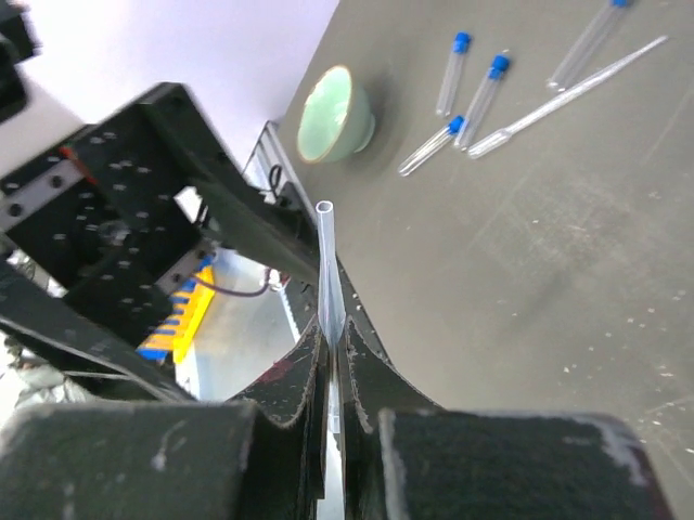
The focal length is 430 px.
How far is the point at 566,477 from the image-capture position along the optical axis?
3.1cm

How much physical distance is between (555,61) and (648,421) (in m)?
0.27

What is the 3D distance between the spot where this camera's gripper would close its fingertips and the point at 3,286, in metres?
0.13

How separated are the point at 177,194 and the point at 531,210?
0.839 ft

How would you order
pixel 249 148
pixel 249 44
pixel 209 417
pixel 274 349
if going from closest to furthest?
pixel 209 417
pixel 274 349
pixel 249 44
pixel 249 148

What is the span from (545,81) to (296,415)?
36.5 centimetres

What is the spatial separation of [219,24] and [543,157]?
0.58m

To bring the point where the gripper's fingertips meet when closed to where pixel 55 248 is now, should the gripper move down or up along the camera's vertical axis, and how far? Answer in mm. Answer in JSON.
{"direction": "up", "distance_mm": 27}

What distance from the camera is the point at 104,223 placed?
208mm

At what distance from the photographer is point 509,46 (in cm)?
37.7

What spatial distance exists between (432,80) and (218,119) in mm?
469

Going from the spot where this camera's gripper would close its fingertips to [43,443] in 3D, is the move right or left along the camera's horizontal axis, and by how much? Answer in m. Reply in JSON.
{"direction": "left", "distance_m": 0.019}

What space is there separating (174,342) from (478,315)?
783 mm

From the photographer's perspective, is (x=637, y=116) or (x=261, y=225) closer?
(x=261, y=225)

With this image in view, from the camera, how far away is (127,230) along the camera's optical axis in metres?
0.21

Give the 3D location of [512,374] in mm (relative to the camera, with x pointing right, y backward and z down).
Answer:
(124, -316, 83)

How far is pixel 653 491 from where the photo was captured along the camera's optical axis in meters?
0.03

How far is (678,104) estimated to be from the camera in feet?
0.85

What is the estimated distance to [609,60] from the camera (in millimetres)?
300

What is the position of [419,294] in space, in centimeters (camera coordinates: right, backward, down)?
(7.0, -41.1, 2.9)

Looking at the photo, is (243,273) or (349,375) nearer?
(349,375)

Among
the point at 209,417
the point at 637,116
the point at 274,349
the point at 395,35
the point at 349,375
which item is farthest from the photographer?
the point at 274,349

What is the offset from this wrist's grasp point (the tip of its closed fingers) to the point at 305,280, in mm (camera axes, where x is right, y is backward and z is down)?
(-18, -76, -11)

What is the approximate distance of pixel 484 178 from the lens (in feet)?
1.22

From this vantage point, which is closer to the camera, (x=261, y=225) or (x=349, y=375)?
(x=349, y=375)

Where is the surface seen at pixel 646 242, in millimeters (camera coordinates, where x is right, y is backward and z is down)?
(185, -259, -13)

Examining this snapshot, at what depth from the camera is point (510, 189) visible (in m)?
0.35
